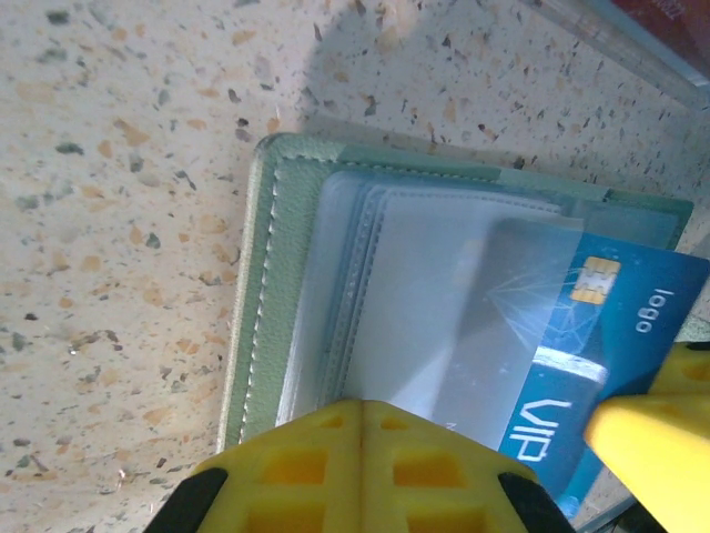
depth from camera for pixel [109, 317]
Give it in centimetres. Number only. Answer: 6.9
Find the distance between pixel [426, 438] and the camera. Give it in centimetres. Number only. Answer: 7.4
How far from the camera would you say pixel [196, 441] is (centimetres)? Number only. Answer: 8.7
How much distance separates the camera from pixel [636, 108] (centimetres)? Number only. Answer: 12.2
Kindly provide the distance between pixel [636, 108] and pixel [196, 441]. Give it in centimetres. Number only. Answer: 14.2
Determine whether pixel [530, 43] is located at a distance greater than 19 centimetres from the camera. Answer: no
